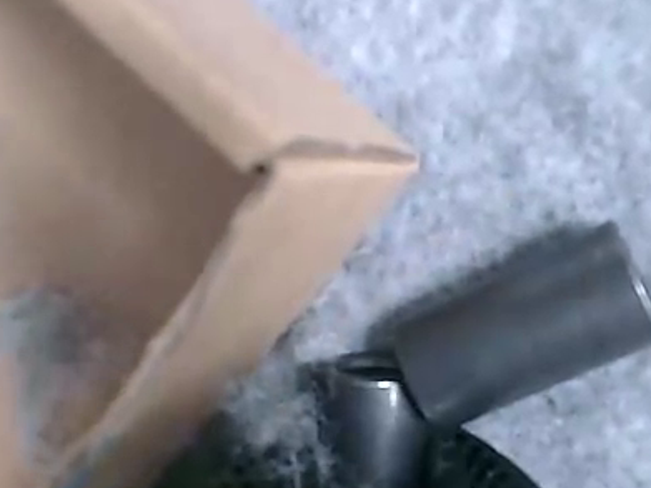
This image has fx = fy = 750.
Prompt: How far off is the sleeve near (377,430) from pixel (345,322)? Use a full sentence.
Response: The straight-line distance between pixel (345,322) and the sleeve near (377,430) is 2.0 cm.

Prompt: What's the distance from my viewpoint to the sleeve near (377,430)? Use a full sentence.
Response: Looking through the camera, the sleeve near (377,430) is about 10.7 cm away.

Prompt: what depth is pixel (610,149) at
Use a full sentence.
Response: The z-distance from the camera to pixel (610,149) is 10.4 cm.

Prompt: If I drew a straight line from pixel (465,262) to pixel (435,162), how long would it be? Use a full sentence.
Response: Going straight from pixel (465,262) to pixel (435,162) covers 1.6 cm.

